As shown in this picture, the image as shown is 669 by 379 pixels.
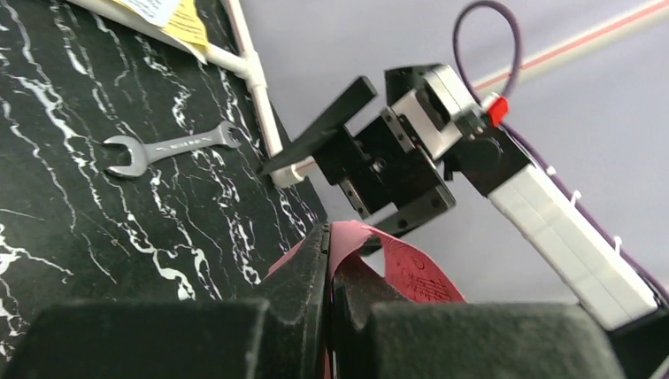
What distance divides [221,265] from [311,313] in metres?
0.42

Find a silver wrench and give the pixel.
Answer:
[174, 148]

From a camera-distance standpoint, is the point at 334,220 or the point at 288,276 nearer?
the point at 288,276

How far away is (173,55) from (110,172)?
21.8 centimetres

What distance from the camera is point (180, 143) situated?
46.8 centimetres

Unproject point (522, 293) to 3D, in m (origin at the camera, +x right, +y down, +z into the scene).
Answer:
(0.367, 0.203, 0.740)

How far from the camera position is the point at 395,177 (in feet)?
1.12

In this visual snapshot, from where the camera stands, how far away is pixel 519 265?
718 mm

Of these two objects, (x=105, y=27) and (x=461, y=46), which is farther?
(x=461, y=46)

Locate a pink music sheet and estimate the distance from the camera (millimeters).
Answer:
[414,271], 153 millimeters

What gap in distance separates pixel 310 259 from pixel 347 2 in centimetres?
63.1

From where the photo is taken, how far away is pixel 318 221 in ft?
2.37

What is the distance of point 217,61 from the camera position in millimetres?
574

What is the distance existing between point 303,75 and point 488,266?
0.51 metres

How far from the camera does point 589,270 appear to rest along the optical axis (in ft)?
1.22

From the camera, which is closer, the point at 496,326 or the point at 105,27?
the point at 496,326

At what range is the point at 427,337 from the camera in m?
0.03

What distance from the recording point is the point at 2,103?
31.4cm

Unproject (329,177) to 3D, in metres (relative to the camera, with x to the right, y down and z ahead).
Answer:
(-0.005, -0.011, 0.367)
